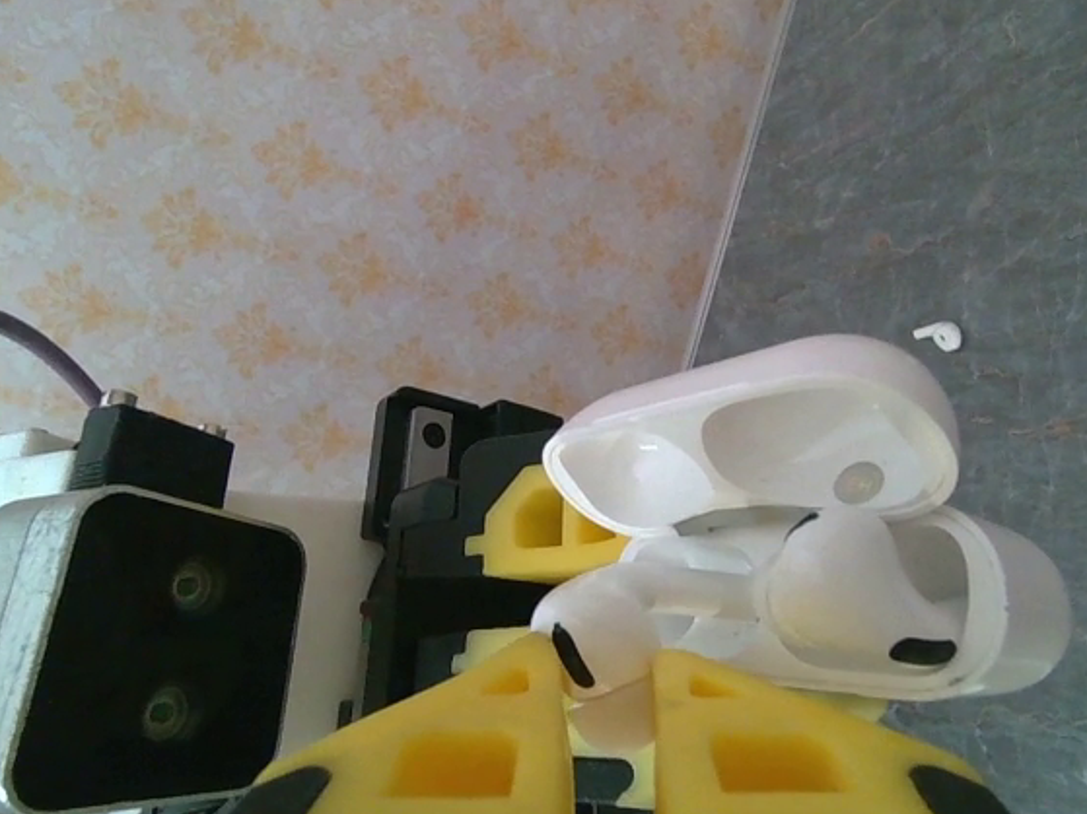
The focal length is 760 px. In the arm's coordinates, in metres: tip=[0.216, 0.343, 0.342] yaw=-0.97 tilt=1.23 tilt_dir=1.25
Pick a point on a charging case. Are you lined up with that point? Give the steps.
Charging case: at (823, 422)
Where the gripper would land if lowered straight down: (619, 683)
Gap right in the picture ≈ 0.029 m
Gap up in the picture ≈ 0.028 m
Picture right, in the arm's axes = (cos(yaw), sin(yaw)) = (cos(-0.97), sin(-0.97)) = (0.565, -0.825)
Picture up, in the arm's axes = (-sin(yaw), cos(yaw)) = (0.825, 0.565)
Move = gap right × picture right + gap up × picture up = 0.029 × (0.565, -0.825) + 0.028 × (0.825, 0.565) = (0.039, -0.008) m
Target = tip + move = (0.216, 0.343) + (0.039, -0.008) = (0.255, 0.335) m
Length of the move = √(0.039² + (-0.008)²) = 0.040 m
Lined up (within 0.02 m)? 0.040 ≥ 0.02, so no
